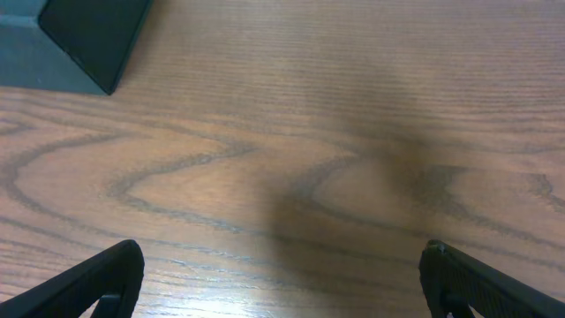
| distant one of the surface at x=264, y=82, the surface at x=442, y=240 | surface at x=264, y=82 |
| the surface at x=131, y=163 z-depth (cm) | 22.7 |
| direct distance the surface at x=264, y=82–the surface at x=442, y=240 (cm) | 18.3 |
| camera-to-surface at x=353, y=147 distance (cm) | 22.3 |
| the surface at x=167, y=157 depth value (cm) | 22.7 |
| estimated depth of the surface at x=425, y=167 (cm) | 21.4 |
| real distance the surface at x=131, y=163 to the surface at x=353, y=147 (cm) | 17.5 |
